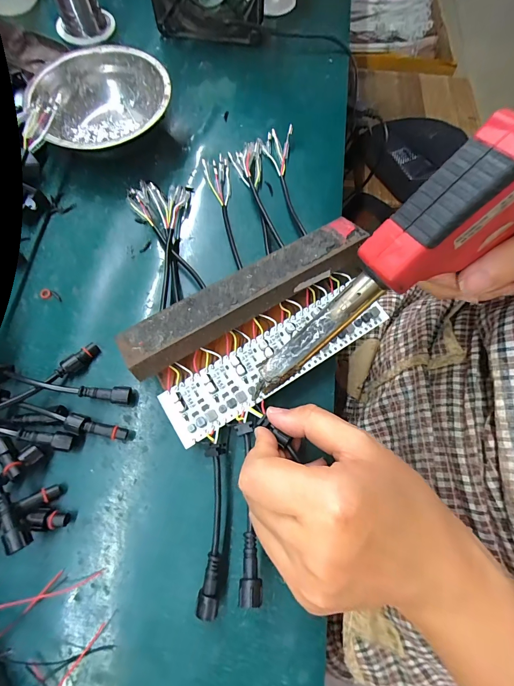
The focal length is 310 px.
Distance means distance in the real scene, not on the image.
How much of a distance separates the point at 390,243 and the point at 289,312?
0.099 m

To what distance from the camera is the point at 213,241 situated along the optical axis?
280 mm

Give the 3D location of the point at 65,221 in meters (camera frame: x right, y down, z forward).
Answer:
(-0.173, -0.109, 0.282)

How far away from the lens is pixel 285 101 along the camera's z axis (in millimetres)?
333

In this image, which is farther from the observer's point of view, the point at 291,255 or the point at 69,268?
the point at 69,268

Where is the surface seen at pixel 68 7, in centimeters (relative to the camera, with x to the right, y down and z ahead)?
(-20.7, -36.9, 34.4)

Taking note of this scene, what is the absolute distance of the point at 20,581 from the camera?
0.632 feet

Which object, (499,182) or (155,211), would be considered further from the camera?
(155,211)

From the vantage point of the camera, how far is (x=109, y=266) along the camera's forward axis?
26.8 centimetres

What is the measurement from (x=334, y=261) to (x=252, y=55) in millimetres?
309

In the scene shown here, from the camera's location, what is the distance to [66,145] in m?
0.264

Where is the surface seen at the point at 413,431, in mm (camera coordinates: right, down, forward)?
(120, 68, 240)

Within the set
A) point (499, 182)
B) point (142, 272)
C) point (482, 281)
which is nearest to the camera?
point (499, 182)

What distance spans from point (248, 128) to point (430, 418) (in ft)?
1.068

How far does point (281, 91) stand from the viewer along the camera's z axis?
33.7 centimetres

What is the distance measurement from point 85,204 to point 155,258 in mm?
93

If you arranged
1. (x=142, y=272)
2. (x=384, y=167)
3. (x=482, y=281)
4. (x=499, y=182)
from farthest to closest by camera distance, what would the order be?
(x=384, y=167)
(x=142, y=272)
(x=482, y=281)
(x=499, y=182)

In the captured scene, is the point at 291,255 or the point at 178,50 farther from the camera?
the point at 178,50

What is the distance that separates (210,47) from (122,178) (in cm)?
21.4

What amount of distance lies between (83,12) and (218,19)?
15.3cm

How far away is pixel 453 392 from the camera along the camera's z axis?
0.769ft

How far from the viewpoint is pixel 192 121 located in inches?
12.95

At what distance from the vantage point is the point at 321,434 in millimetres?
178
